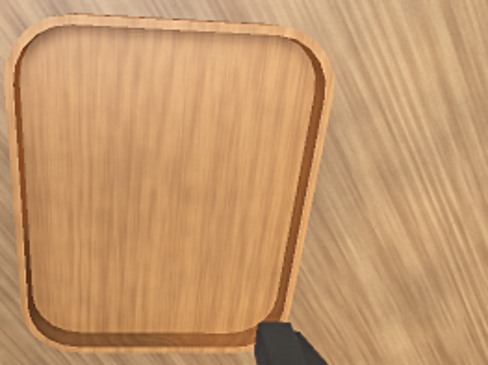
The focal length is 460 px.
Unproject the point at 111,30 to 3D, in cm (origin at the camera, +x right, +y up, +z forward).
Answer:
(-6.1, 7.0, 20.8)

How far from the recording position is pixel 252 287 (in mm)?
278

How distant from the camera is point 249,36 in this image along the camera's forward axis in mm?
225

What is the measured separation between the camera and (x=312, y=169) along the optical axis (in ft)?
0.798

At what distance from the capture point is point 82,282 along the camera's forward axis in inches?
9.90

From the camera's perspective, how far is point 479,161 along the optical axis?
0.283 meters

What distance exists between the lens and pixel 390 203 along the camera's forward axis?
0.919ft

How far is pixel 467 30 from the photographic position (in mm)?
252

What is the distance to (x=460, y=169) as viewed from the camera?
28.2cm

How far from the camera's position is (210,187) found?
9.78 inches
